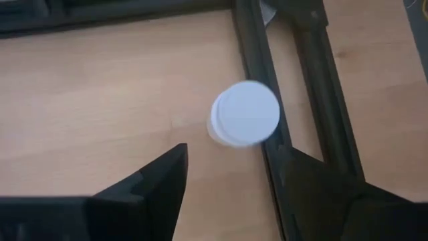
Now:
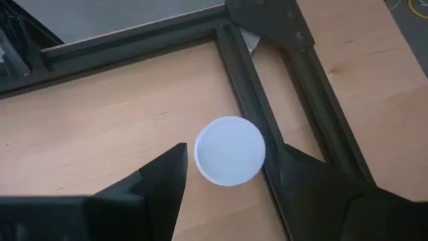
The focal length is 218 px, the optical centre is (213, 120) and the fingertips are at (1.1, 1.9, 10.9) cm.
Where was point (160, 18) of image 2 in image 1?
out of view
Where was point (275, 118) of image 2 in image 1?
[279, 91]
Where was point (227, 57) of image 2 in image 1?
[242, 27]
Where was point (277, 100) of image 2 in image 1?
[283, 76]
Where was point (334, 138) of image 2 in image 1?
[331, 118]
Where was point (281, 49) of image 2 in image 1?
[295, 26]
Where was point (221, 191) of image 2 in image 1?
[222, 153]
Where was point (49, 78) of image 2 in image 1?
[66, 23]
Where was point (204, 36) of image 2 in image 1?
[222, 2]
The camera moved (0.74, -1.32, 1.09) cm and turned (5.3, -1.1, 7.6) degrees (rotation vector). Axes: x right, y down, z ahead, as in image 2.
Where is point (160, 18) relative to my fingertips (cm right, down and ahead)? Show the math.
Same point in image 1: out of view, so can't triangulate
Depth by eye ≈ 19.3 cm
Right of the camera = (x − centre x) × depth / focal length = (160 − 213) × 19.3 / 218 = -4.7 cm
Down from the camera = (y − centre y) × depth / focal length = (18 − 120) × 19.3 / 218 = -9.0 cm
From the fingertips = (right, down, depth) − fingertips = (-4.7, -9.0, 19.3) − (1.1, 1.9, 10.9) = (-5.8, -10.9, 8.4) cm
If I closed now, would that point be between the fingertips? no
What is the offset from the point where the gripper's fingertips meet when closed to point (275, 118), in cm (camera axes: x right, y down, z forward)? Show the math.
Same point in image 1: (279, 91)
Lens distortion: small
Corrected for the turn = (279, 91) rotated by (-5.3, 1.1, -7.6) degrees = (280, 102)
Disparity in y = 102 − 118 = -16 px
Pixels from centre = 102 − 120 = -18 px
Depth = (focal length × move down − pixels from centre × move ahead) / disparity = (218 × (-1.32) − (-18) × 1.09) / (-16) = (-287.76 − (-19.62)) / (-16) = -268.14 / (-16) = 16.8 cm
Right of the camera = (x − centre x) × depth / focal length = (275 − 213) × 16.8 / 218 = 4.8 cm
Down from the camera = (y − centre y) × depth / focal length = (118 − 120) × 16.8 / 218 = -0.2 cm
From the fingertips = (right, down, depth) − fingertips = (4.8, -0.2, 16.8) − (1.1, 1.9, 10.9) = (3.7, -2.1, 5.9) cm
If I closed now, would that point be between the fingertips? no
